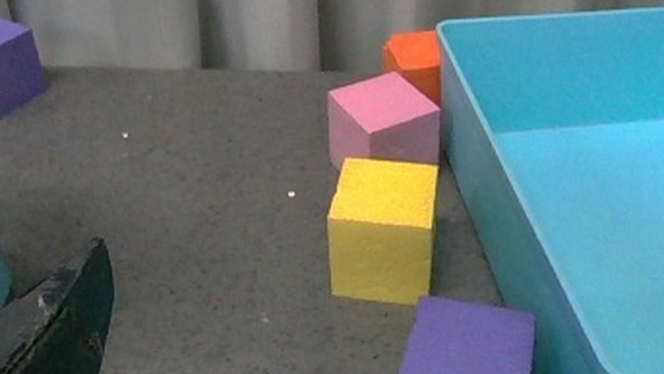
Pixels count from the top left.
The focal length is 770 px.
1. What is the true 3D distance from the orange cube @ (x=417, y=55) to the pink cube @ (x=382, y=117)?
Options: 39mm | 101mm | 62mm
101mm
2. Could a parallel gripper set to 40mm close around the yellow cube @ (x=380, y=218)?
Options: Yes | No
No
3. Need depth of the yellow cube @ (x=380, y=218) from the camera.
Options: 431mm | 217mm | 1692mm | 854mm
431mm
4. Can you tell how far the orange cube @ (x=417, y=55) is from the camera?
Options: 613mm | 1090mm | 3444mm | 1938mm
613mm
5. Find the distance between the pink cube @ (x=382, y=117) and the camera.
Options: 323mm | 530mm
530mm
